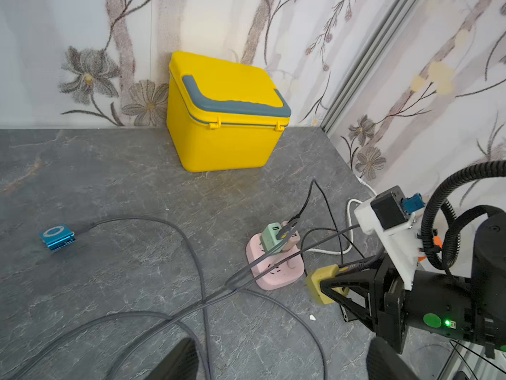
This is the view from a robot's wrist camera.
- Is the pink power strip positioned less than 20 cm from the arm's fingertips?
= nope
